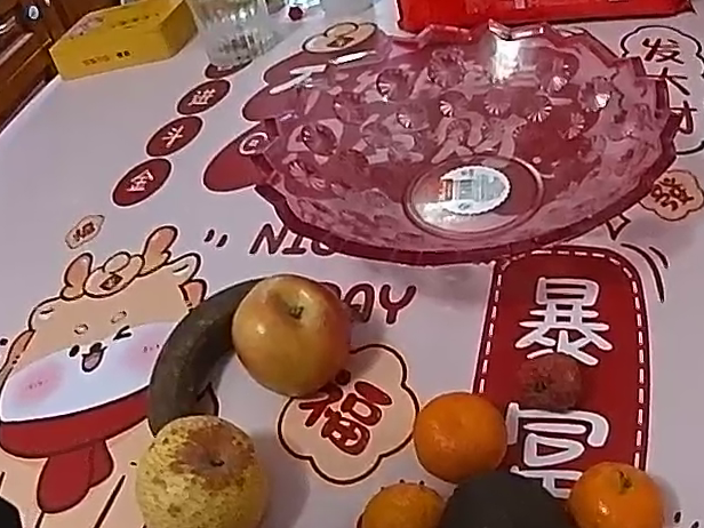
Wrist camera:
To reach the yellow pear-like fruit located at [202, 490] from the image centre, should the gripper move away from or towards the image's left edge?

towards

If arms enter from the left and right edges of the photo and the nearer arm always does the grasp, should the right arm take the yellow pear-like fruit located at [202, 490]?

no

